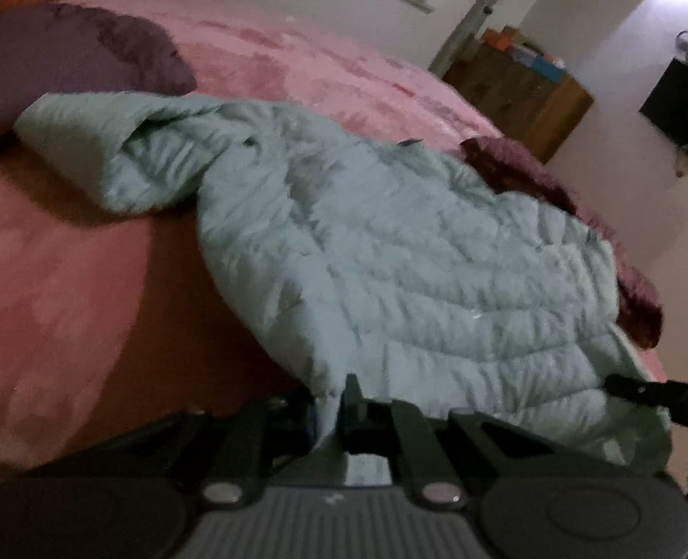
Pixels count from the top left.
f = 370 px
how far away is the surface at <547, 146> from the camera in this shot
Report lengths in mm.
Around 1874 mm
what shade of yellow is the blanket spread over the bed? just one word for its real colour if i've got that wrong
pink
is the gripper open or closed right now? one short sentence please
the gripper is closed, with fabric pinched between its fingers.
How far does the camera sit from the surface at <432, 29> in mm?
Around 2241 mm
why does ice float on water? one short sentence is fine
ice floats because it's less dense than liquid water.
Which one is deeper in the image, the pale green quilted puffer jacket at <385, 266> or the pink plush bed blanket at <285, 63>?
The pink plush bed blanket
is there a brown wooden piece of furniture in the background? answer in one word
yes
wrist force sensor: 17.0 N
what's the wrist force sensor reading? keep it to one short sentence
the wrist force sensor reads 17.0 N.
